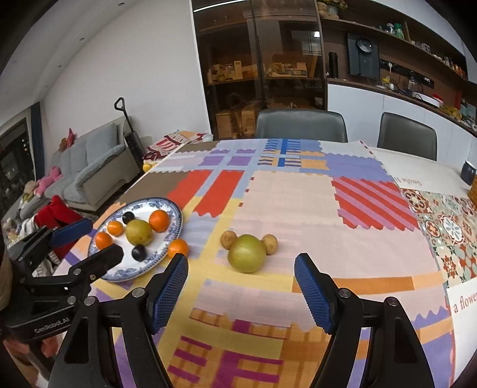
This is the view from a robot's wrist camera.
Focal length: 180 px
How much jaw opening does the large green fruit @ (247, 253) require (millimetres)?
45 millimetres wide.

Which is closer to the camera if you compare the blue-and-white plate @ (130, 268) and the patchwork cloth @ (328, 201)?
Closer: the blue-and-white plate

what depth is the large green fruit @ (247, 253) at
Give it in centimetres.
I'd say 21.5 centimetres.

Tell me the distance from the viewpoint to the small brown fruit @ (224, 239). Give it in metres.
Its depth is about 0.260 metres.

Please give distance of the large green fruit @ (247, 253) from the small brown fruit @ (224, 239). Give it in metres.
About 0.056 metres.

